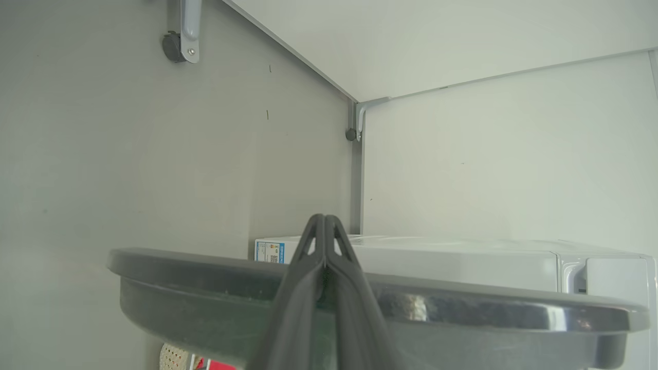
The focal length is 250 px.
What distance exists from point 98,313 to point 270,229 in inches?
16.00

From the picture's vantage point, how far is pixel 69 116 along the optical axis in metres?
0.352

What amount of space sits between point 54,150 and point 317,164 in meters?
0.697

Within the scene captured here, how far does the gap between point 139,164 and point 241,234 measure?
28.1 centimetres

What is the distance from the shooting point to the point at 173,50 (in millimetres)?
479

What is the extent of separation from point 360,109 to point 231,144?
2.216 ft

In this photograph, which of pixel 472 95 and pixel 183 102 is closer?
pixel 183 102

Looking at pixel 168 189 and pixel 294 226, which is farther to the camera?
pixel 294 226

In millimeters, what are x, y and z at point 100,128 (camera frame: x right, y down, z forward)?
(-369, -107, 387)

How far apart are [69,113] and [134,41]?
0.558 feet

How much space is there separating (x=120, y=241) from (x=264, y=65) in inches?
22.20

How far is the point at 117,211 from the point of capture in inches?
16.40

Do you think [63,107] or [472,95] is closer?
[63,107]

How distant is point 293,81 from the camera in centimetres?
81.8

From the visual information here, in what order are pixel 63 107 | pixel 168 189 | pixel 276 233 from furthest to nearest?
pixel 276 233, pixel 168 189, pixel 63 107

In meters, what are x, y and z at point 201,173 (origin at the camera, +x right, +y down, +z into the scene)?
(-0.285, -0.049, 0.554)

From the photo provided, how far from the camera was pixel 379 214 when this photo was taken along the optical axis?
1.024m

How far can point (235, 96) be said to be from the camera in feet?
2.051

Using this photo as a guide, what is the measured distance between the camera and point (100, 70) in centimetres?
37.9

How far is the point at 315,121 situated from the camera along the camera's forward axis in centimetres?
93.0

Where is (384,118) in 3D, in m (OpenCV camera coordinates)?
(0.228, -0.325, 1.057)

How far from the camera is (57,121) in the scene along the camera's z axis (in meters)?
0.339

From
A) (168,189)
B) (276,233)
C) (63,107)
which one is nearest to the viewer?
(63,107)
